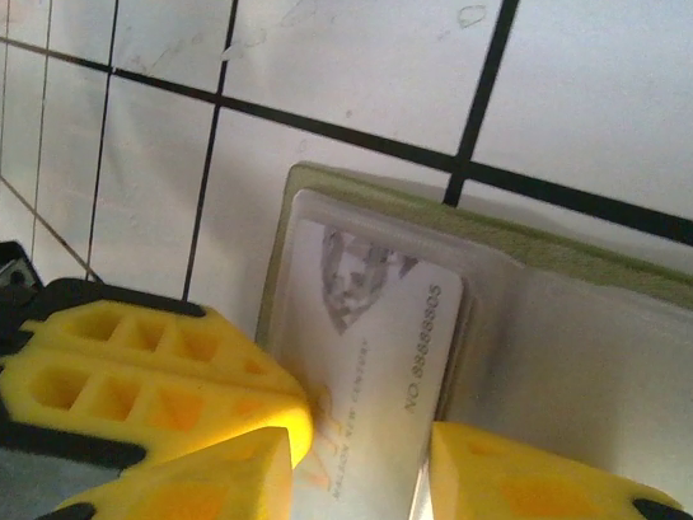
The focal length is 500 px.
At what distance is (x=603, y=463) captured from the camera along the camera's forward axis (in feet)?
0.276

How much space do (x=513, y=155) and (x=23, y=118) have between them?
0.355 metres

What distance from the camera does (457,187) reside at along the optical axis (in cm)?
10.7

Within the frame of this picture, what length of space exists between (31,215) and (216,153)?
0.228 m

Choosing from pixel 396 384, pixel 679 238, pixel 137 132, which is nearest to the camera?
pixel 679 238

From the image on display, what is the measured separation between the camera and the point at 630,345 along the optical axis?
0.268ft

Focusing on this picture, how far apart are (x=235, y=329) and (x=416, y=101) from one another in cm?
7.1

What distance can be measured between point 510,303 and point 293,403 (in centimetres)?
5.1

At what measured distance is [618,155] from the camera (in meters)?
0.085

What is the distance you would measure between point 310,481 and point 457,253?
0.218 ft

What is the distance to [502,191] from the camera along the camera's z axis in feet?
0.326

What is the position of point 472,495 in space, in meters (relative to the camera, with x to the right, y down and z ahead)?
(0.016, 0.030, 0.064)

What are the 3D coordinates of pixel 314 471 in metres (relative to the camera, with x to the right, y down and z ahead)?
(-0.008, 0.050, 0.118)

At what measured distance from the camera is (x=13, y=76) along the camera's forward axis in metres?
0.353

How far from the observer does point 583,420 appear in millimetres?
86

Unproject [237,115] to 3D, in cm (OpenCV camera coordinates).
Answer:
(-3.5, -4.7, 16.2)

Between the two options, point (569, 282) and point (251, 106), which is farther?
point (251, 106)

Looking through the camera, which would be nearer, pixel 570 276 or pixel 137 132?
pixel 570 276

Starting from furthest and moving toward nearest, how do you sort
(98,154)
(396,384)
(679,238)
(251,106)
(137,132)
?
1. (98,154)
2. (137,132)
3. (251,106)
4. (396,384)
5. (679,238)

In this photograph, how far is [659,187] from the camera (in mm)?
81

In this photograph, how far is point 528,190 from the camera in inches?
3.77

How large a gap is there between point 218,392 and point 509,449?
61mm

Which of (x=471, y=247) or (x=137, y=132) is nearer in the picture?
(x=471, y=247)
